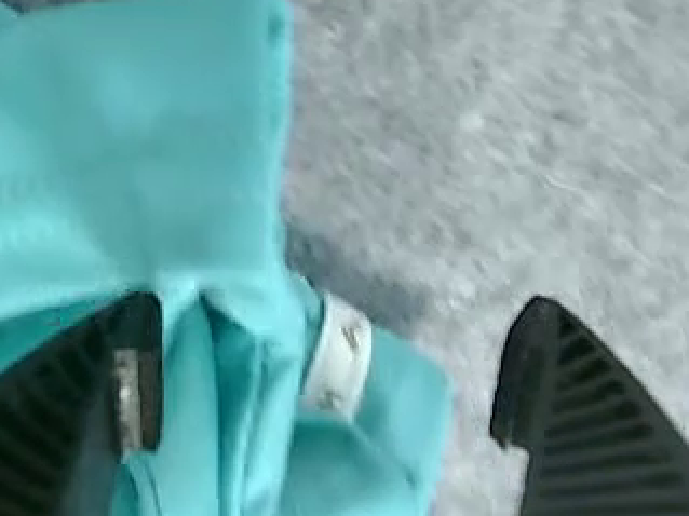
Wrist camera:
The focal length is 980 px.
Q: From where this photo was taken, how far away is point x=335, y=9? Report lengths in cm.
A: Around 17 centimeters
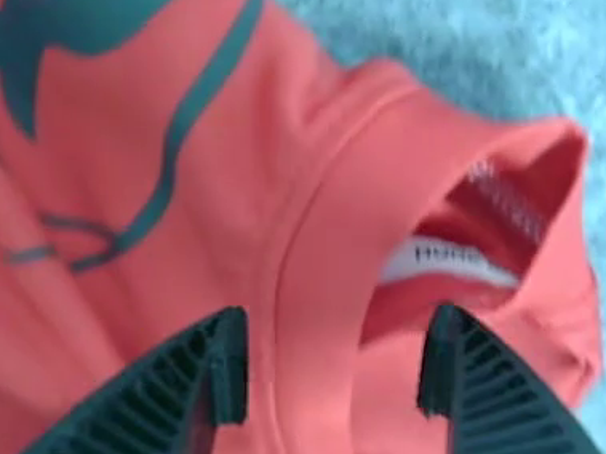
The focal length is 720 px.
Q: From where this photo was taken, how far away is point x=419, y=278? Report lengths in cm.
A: Around 13 centimeters
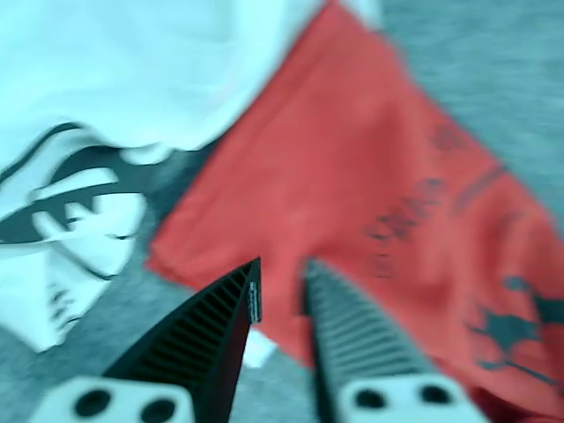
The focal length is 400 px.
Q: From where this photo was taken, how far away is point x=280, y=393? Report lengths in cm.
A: Around 22 centimeters
